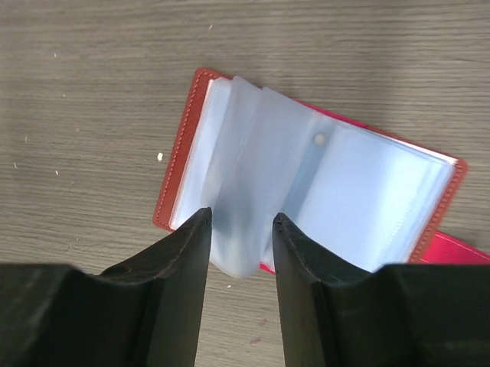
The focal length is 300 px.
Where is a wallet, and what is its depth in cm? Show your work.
Location: (257, 153)
Edge pixels: (172, 153), (441, 252)
Size in the image = √((441 - 172)² + (252 - 153)²) = 287 px
Physical size ≈ 16.7 cm
Distance = focal length × physical size / size in the image = 300 × 16.7 / 287 = 17.5 cm
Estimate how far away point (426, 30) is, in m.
0.152
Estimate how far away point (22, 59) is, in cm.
19.8
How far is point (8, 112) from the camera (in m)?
0.208
